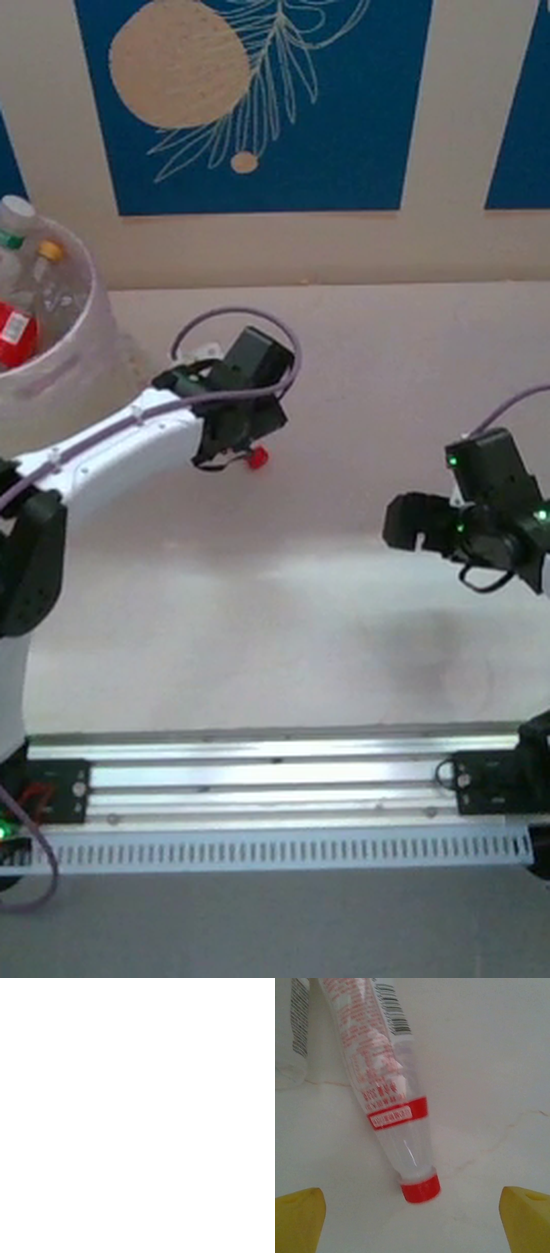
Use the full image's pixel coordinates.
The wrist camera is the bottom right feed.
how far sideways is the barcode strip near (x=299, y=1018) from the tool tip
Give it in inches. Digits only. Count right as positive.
-3
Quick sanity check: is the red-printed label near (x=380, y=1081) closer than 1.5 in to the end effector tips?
no
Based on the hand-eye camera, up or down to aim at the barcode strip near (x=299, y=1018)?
up
